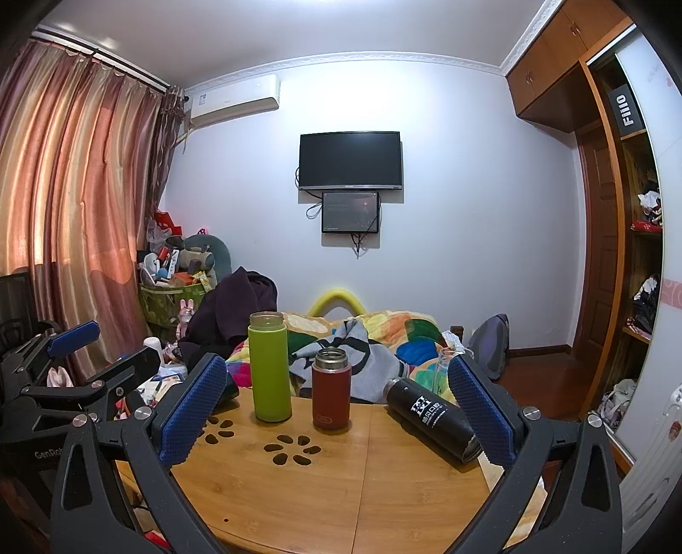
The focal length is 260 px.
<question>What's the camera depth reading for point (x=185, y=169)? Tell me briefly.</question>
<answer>Depth: 196 centimeters.</answer>
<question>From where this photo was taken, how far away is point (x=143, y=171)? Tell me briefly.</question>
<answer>Around 165 centimeters.</answer>
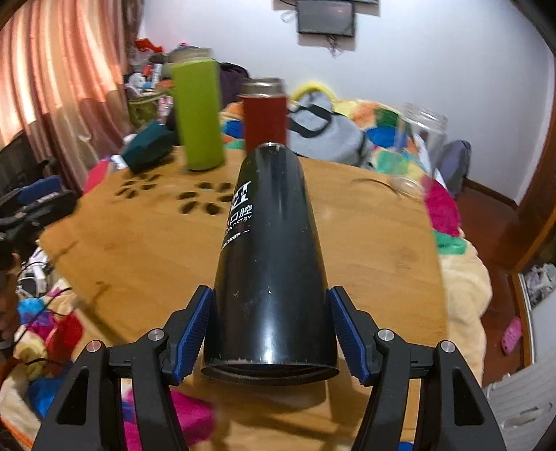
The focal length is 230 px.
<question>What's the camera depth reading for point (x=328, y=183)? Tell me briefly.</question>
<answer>Depth: 28 centimeters.</answer>
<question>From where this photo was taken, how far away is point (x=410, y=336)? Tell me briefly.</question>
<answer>Around 13 centimeters.</answer>
